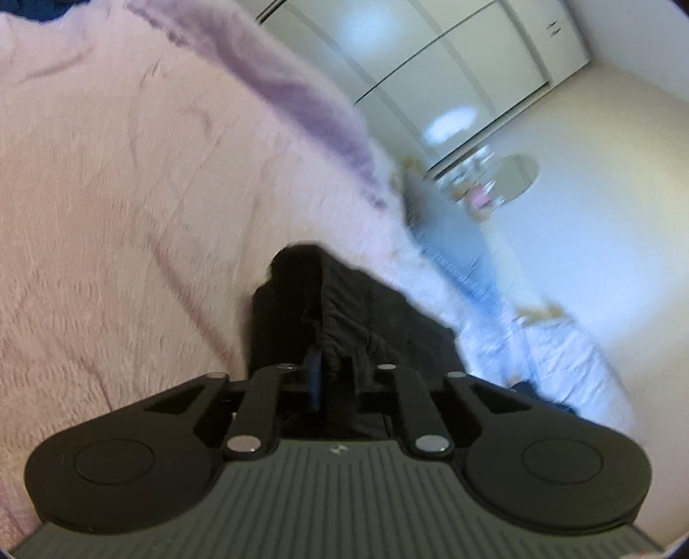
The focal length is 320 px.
- What distance separates the point at (440, 305) from the camera? Give it in cm. A rough figure will do.
- 72 cm
- What distance separates the point at (507, 190) from the camera? Give it in cm. A rough figure will do.
- 174 cm
- What distance separates the point at (493, 276) from the camera? Give it in cm. A rough figure will do.
- 95 cm
- What distance separates the point at (520, 50) from the camera? Give it in cm. A rough figure will do.
- 161 cm
- What distance separates the point at (138, 327) from the camera? Give it in cm. A rough figure will do.
- 14 cm
- What distance separates the point at (297, 197) from the camera? Give it in cm. A rough figure will do.
- 45 cm
- For this image, determine the depth of the point at (567, 283). Give it in cm. A rough figure will do.
- 125 cm
